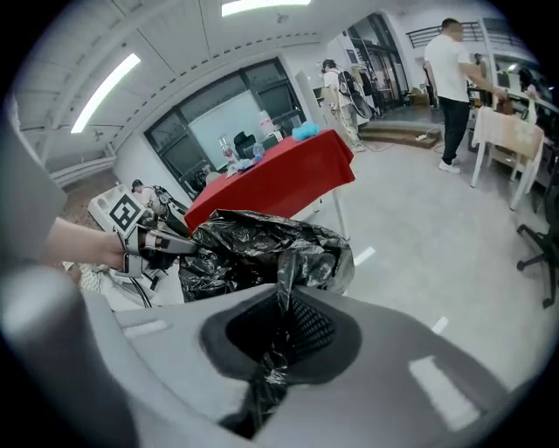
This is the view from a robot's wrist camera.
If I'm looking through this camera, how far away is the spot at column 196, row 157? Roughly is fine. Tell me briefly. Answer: Roughly 2.6 meters.
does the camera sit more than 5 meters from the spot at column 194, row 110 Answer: No
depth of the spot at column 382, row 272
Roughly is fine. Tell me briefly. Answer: 0.7 meters or so.
